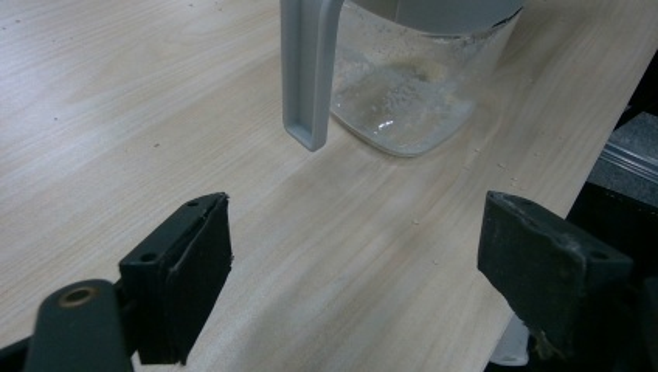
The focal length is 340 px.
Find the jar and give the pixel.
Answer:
[404, 86]

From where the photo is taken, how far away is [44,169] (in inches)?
6.34

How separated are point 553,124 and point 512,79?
4.4 centimetres

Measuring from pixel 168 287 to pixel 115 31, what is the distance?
0.25 meters

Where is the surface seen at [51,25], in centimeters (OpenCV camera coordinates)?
(-19.8, -11.5, 23.8)

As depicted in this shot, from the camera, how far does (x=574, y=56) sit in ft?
0.79

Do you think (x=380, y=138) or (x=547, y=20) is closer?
(x=380, y=138)

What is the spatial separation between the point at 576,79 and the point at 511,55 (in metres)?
0.04

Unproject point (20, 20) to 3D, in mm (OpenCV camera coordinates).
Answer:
(-220, -118, 240)

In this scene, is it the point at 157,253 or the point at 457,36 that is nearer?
the point at 157,253

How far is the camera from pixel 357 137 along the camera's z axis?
182mm

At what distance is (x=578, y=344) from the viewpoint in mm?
64

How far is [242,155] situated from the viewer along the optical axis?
17.1 cm

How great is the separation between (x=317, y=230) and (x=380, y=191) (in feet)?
0.12

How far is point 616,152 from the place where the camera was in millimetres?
1284

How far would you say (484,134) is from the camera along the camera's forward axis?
188 millimetres

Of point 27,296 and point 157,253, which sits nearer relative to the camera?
point 157,253

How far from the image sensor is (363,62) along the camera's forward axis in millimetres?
146
